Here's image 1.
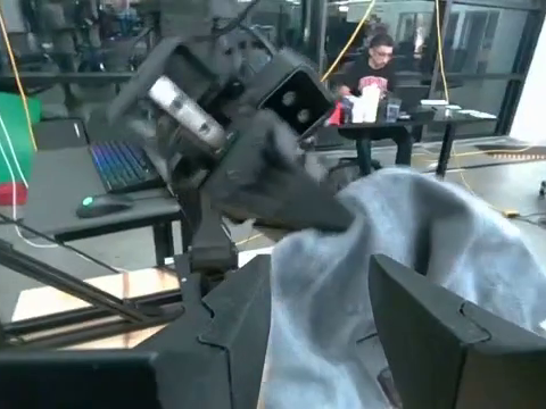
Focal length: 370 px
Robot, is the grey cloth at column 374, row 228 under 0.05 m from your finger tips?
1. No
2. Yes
1
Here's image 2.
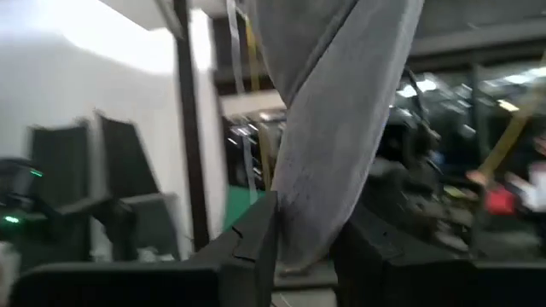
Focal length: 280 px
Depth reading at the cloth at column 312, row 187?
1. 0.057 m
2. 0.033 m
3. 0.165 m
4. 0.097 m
4
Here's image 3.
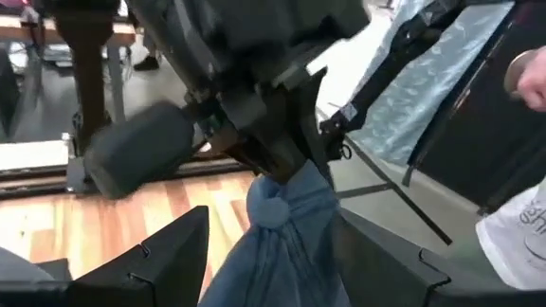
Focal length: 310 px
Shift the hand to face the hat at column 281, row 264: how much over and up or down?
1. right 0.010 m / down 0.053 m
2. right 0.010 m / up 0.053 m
1
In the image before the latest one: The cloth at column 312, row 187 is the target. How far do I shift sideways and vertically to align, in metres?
Right 0.001 m / up 0.010 m.
